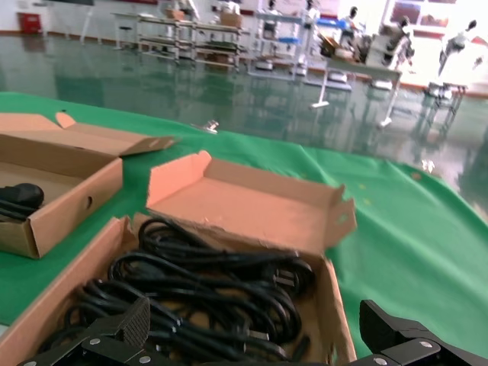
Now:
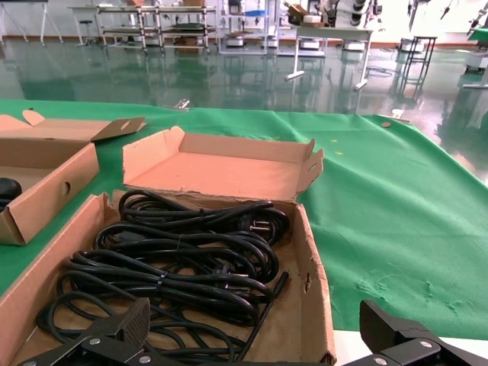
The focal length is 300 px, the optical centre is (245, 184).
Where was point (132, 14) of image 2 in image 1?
[170, 27]
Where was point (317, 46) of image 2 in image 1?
[345, 79]
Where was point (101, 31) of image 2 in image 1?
[138, 38]
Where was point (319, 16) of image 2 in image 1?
[351, 51]
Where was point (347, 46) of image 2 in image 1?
[374, 83]
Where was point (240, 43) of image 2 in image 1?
[269, 67]
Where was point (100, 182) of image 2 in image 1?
[122, 199]
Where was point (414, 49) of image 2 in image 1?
[442, 95]
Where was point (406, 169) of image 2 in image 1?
[437, 230]
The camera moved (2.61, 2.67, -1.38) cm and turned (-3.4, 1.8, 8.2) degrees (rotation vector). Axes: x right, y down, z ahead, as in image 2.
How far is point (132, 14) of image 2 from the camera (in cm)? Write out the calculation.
Match in image 1: (170, 27)
Lens distortion: small
Corrected for the turn = (170, 27) rotated by (3.4, -1.8, -8.2) degrees = (133, 16)
Parallax in y = 16 - 14 = 2 px, too small to triangulate
Estimated depth: about 455.8 cm
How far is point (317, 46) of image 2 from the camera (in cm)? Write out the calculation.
Match in image 1: (345, 79)
Lens distortion: small
Corrected for the turn = (345, 79) rotated by (3.4, -1.8, -8.2) degrees = (320, 47)
Parallax in x = 320 - 317 = 3 px, too small to triangulate
Estimated depth: about 421.0 cm
